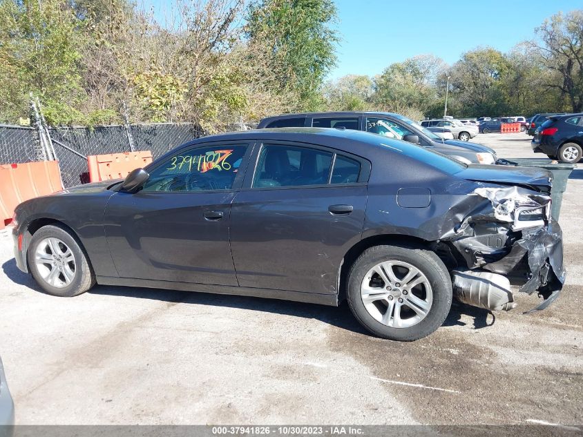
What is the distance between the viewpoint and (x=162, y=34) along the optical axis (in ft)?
52.9

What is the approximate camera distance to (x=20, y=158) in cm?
983

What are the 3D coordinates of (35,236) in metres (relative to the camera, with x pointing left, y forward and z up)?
(2.64, 5.06, -0.19)

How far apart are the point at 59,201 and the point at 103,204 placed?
58 cm

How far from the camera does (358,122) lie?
31.1ft

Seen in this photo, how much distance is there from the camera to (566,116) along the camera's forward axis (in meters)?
16.3

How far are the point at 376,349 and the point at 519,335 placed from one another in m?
1.22

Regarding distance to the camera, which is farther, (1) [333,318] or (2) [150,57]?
(2) [150,57]

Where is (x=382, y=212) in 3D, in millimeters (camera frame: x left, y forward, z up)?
(-701, 3782, 43)

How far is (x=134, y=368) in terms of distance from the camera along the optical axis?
11.8 ft

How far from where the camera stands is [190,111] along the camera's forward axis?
15.9 metres

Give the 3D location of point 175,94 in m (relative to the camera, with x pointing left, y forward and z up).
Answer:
(3.46, 14.65, 3.71)

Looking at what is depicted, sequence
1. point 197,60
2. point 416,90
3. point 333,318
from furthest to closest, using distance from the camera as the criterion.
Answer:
1. point 416,90
2. point 197,60
3. point 333,318

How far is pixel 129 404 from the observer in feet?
10.3

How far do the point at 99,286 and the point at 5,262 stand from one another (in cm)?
198

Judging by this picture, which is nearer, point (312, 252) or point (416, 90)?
point (312, 252)

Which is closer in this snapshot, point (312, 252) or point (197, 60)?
point (312, 252)

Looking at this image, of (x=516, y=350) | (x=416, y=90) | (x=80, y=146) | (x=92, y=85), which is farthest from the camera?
(x=416, y=90)

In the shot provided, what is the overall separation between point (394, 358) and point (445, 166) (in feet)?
5.33

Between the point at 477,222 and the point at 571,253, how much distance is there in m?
3.15

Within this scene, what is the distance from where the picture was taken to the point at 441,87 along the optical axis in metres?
77.1

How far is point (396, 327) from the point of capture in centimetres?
387

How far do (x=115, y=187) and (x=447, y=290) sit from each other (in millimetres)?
3358
